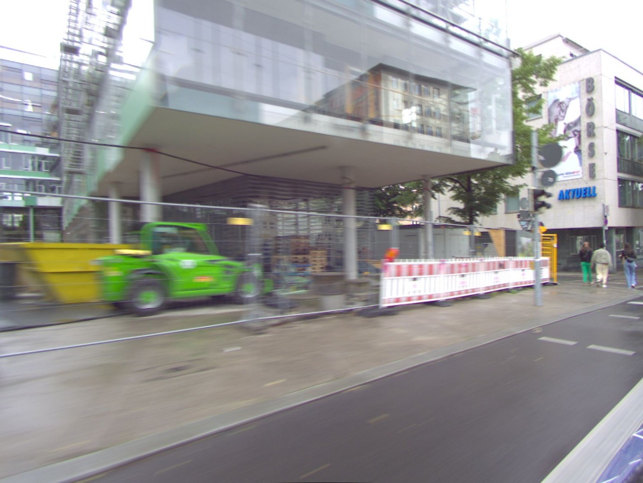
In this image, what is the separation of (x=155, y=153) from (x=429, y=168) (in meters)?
10.8

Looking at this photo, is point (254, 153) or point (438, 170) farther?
point (438, 170)

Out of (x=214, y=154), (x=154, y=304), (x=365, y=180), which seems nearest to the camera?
(x=154, y=304)

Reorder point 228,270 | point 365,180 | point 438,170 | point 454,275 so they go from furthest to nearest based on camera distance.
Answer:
point 365,180 > point 438,170 > point 454,275 > point 228,270

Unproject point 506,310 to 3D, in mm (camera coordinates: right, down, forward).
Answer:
(4151, 1477, 8939)

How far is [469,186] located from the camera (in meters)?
21.3

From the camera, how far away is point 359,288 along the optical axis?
9066 millimetres

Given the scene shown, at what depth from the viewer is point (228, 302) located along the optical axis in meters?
9.80

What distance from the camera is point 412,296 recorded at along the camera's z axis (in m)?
8.95

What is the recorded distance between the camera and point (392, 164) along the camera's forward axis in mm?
15707

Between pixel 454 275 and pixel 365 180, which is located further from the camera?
pixel 365 180

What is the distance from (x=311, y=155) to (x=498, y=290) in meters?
7.25

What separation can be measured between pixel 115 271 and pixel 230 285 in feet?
8.08

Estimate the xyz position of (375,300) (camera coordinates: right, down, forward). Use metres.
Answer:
(1.31, 1.37, 9.59)

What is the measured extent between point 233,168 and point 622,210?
80.9ft

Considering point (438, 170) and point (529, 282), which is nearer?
point (529, 282)

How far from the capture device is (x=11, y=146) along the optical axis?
57.0 m

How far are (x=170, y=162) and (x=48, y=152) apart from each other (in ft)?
191

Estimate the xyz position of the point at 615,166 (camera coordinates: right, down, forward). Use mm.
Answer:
(18539, -4554, 24854)

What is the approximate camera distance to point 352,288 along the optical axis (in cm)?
911

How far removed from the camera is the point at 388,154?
13762 millimetres

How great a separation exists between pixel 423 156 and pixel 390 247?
10.8 meters

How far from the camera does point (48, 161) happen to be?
5965 centimetres
